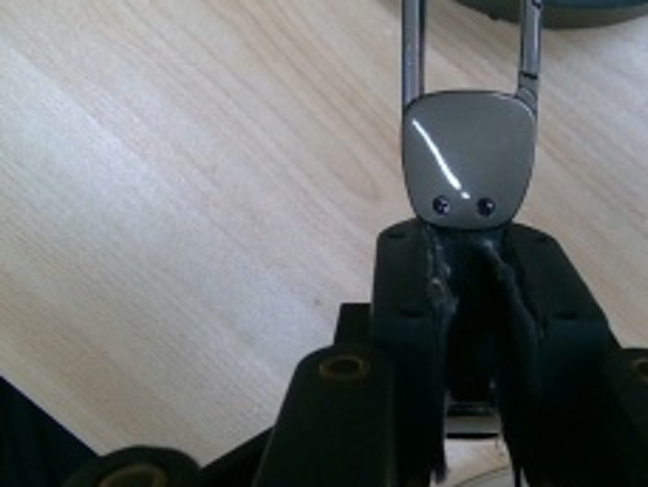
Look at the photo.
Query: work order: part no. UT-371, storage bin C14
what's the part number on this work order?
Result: the part number is UT-371.
Query: From the camera, how far is the surface at (97, 414)? I need it in mm. Just the number.
Result: 226
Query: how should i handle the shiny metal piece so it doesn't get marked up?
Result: grip it gently with soft or padded contact so the polished face doesn't get scratched.
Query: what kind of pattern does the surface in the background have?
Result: light wood grain
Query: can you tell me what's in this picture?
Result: a black gripper is holding a shiny grey metal piece with two parallel bars over a light wood-grain surface, with part of a dark rounded object at the top edge.
Query: From the camera, how far is the surface at (74, 4)? I need it in mm. Just the number.
Result: 210
Query: how far is the surface at (74, 4) from the point at pixel (468, 111) in real life
I need it in mm. Just the number.
Result: 169
